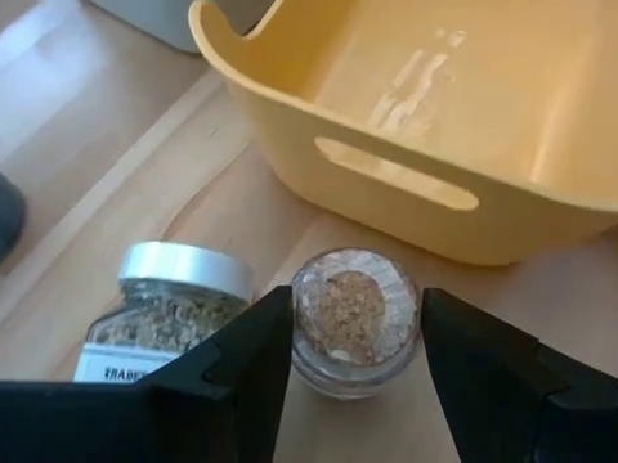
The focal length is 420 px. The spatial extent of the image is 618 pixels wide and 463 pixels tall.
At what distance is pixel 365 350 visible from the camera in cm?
9.7

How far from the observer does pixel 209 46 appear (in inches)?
4.27

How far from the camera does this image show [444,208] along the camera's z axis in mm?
122

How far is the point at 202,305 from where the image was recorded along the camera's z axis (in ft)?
0.408

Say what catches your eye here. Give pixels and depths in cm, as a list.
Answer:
- silver-capped jar [169, 315]: 12.1 cm
- tiny tan-topped pot [355, 320]: 10.0 cm

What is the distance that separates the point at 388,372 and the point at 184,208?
11.9 cm

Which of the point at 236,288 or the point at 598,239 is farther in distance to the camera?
the point at 598,239

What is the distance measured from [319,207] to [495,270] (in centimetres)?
7.5

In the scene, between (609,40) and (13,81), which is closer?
(609,40)

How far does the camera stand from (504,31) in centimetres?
20.9

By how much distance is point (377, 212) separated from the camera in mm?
149

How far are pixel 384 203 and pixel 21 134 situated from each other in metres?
0.182

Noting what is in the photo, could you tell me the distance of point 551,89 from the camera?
194 mm

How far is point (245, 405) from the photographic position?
63 mm

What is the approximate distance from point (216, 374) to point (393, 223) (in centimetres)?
10.3

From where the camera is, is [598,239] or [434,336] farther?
[598,239]

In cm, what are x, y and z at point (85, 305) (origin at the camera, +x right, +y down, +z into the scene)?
(-9.0, 3.0, 16.7)

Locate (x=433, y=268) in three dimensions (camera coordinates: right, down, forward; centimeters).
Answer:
(5.0, 1.5, 16.6)
